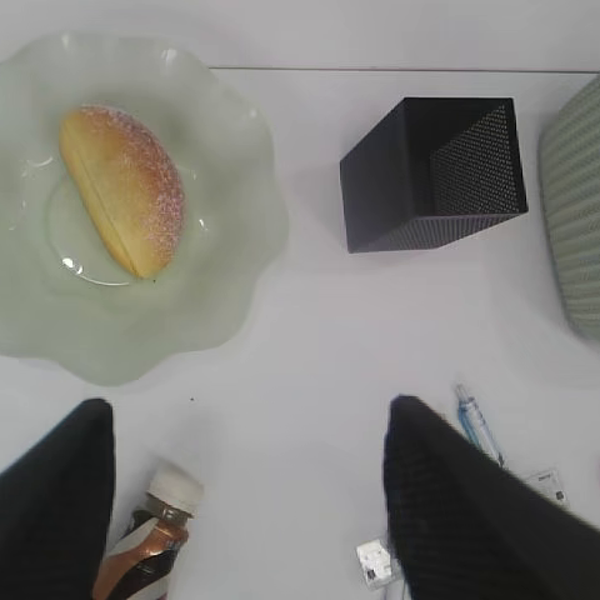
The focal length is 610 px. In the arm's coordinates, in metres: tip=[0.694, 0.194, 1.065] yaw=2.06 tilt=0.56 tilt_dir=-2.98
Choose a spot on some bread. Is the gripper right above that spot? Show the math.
Bread: at (126, 178)
Going straight down, the gripper lands at: (155, 396)
Error right in the image ≈ -0.024 m
Error up in the image ≈ 0.129 m
Image right, in the arm's axes = (cos(yaw), sin(yaw)) = (cos(2.06), sin(2.06)) = (-0.470, 0.883)
Image up, in the arm's axes = (-sin(yaw), cos(yaw)) = (-0.883, -0.470)
Move = error right · image right + error up · image up = -0.024 · (-0.470, 0.883) + 0.129 · (-0.883, -0.470) = (-0.103, -0.082) m
New position = tip + move = (0.694, 0.194) + (-0.103, -0.082) = (0.591, 0.112) m
Distance to move = √((-0.103)² + (-0.082)²) = 0.132 m
Lined up (within 0.02 m)? 0.132 ≥ 0.02, so no
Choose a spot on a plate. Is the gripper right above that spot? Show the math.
Plate: at (4, 225)
Going straight down, the gripper lands at: (155, 396)
Error right in the image ≈ -0.100 m
Error up in the image ≈ 0.109 m
Image right, in the arm's axes = (cos(yaw), sin(yaw)) = (cos(2.06), sin(2.06)) = (-0.470, 0.883)
Image up, in the arm's axes = (-sin(yaw), cos(yaw)) = (-0.883, -0.470)
Move = error right · image right + error up · image up = -0.100 · (-0.470, 0.883) + 0.109 · (-0.883, -0.470) = (-0.049, -0.140) m
New position = tip + move = (0.694, 0.194) + (-0.049, -0.140) = (0.645, 0.054) m
Distance to move = √((-0.049)² + (-0.140)²) = 0.148 m
Lined up (within 0.02 m)? 0.148 ≥ 0.02, so no
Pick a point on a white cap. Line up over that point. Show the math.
White cap: at (173, 486)
Going straight down, the gripper lands at: (155, 396)
Error right in the image ≈ 0.010 m
Error up in the image ≈ -0.053 m
Image right, in the arm's axes = (cos(yaw), sin(yaw)) = (cos(2.06), sin(2.06)) = (-0.470, 0.883)
Image up, in the arm's axes = (-sin(yaw), cos(yaw)) = (-0.883, -0.470)
Move = error right · image right + error up · image up = 0.010 · (-0.470, 0.883) + (-0.053) · (-0.883, -0.470) = (0.042, 0.034) m
New position = tip + move = (0.694, 0.194) + (0.042, 0.034) = (0.736, 0.228) m
Distance to move = √(0.042² + 0.034²) = 0.054 m
Lined up already (within 0.02 m)? 0.054 ≥ 0.02, so no
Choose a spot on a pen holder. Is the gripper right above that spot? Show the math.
Pen holder: at (431, 178)
Going straight down, the gripper lands at: (155, 396)
Error right in the image ≈ 0.200 m
Error up in the image ≈ 0.161 m
Image right, in the arm's axes = (cos(yaw), sin(yaw)) = (cos(2.06), sin(2.06)) = (-0.470, 0.883)
Image up, in the arm's axes = (-sin(yaw), cos(yaw)) = (-0.883, -0.470)
Move = error right · image right + error up · image up = 0.200 · (-0.470, 0.883) + 0.161 · (-0.883, -0.470) = (-0.236, 0.101) m
New position = tip + move = (0.694, 0.194) + (-0.236, 0.101) = (0.458, 0.295) m
Distance to move = √((-0.236)² + 0.101²) = 0.257 m
Lined up (within 0.02 m)? 0.257 ≥ 0.02, so no
